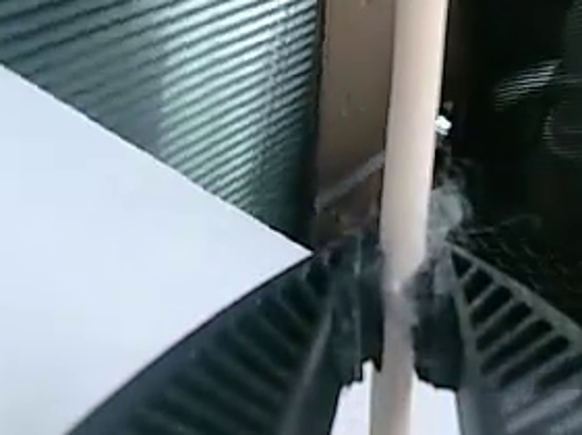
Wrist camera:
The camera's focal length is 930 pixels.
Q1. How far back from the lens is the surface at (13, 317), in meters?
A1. The depth is 0.469m.

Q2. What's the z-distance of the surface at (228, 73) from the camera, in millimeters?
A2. 1233mm, roughly.

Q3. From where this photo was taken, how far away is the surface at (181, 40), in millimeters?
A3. Somewhere near 1142mm.

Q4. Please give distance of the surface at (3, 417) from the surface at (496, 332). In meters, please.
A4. Roughly 0.351m in a straight line.

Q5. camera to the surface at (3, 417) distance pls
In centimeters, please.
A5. Close to 42.6cm.

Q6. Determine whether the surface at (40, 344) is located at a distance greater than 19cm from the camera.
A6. yep

